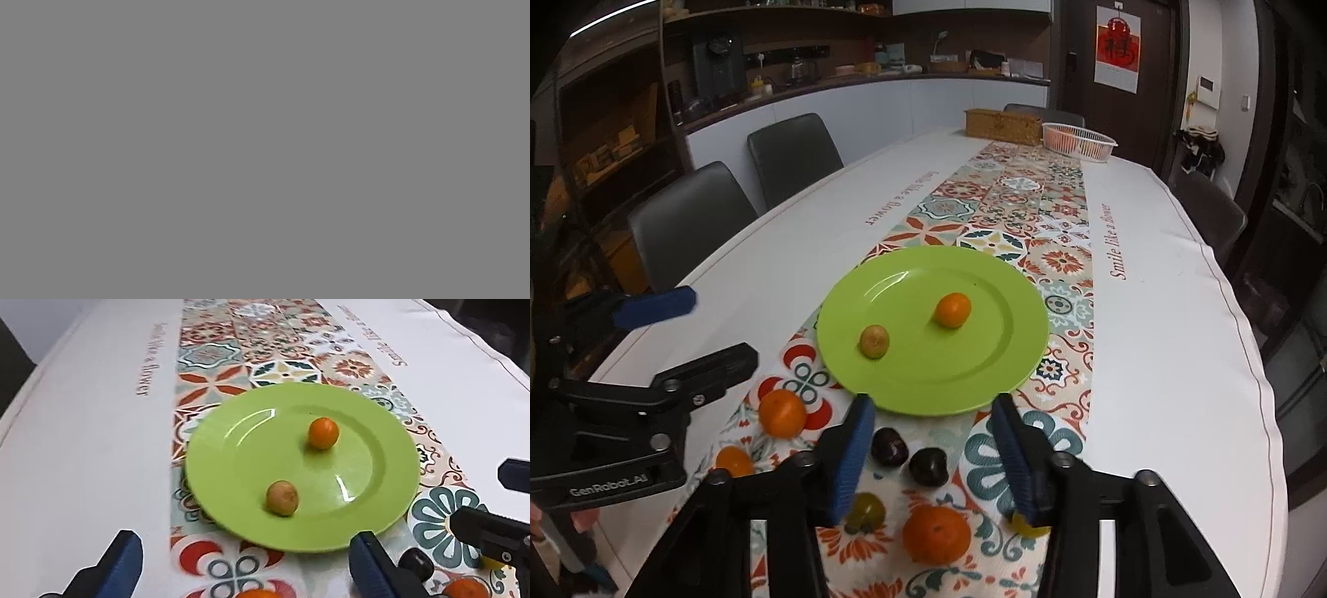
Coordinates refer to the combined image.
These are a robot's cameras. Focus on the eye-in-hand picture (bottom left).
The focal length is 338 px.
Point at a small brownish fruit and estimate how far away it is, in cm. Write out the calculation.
Location: (282, 497)
Edge pixels: (279, 516), (284, 481)
Apparent size = sqrt((284 - 279)^2 + (516 - 481)^2) = 35 px
Actual size: about 2.9 cm
Depth = focal length * actual size / apparent size = 338 * 2.9 / 35 = 28.0 cm
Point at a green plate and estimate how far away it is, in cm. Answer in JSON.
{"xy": [249, 431], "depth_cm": 35.4}
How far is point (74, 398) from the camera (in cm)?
45.5
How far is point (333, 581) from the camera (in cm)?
23.2
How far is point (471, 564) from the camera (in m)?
0.222
